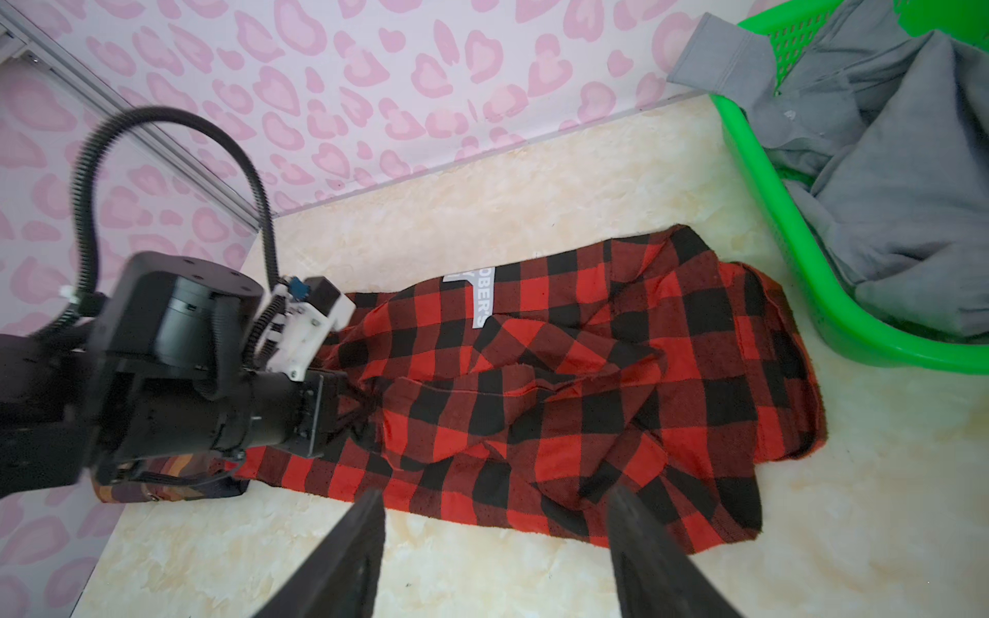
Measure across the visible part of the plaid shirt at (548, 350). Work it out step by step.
True size ≈ 27.0 cm
Edges: (520, 529), (565, 252)
Apparent size = √((565 − 520)² + (529 − 252)²) = 281 px
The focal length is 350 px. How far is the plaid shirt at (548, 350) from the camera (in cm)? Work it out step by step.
Distance = focal length × true size ÷ apparent size = 350 × 27.0 ÷ 281 = 33.6 cm
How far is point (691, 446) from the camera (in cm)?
29.3
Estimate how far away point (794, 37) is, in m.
0.369
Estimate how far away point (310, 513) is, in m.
0.407
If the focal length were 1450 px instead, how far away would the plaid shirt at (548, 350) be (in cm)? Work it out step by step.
Distance = focal length × true size ÷ apparent size = 1450 × 27.0 ÷ 281 = 139.3 cm
